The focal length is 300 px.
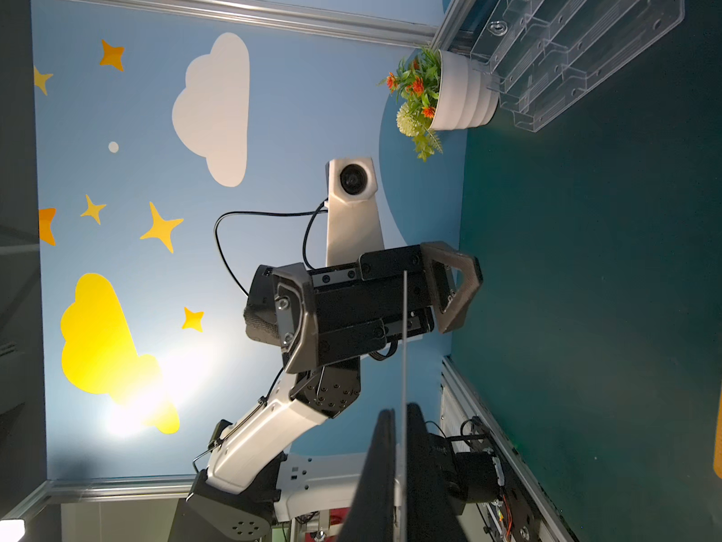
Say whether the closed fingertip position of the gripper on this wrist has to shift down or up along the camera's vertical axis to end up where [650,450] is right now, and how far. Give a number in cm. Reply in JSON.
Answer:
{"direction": "down", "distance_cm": 9.8}

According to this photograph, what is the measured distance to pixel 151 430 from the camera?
82.1 centimetres

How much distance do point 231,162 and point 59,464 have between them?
2.575ft

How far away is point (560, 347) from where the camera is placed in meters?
0.36

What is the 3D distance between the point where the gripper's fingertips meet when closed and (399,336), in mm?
127

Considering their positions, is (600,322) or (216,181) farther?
(216,181)

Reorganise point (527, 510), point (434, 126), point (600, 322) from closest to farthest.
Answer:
point (600, 322) → point (527, 510) → point (434, 126)

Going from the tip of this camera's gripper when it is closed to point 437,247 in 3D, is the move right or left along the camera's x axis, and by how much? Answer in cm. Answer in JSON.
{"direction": "right", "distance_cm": 4.8}

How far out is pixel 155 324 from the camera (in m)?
0.78

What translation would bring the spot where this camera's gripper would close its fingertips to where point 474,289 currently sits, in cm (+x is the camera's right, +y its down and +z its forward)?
(6.0, -3.4, 7.9)

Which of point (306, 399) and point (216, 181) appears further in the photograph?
point (216, 181)

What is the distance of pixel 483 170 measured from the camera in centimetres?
57.8

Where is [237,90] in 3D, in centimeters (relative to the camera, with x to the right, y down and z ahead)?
(-27.8, -38.7, 69.5)

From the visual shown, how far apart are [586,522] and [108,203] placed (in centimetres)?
98.4

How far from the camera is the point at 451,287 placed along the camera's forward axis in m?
0.22

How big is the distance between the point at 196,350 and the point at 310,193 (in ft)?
1.49

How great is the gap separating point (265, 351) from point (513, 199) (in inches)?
25.72

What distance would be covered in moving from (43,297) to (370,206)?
0.90 m

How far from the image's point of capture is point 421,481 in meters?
0.07

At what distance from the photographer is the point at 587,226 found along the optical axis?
31.2 cm

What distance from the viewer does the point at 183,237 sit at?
2.454 ft

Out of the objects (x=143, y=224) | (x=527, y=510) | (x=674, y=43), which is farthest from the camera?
(x=143, y=224)

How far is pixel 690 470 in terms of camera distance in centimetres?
21.6

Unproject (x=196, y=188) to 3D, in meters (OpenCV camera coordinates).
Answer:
(-0.377, -0.182, 0.730)

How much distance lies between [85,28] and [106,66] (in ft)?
0.26

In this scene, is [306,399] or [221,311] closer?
[306,399]

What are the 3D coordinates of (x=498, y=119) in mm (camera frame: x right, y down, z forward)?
(254, -261, 522)
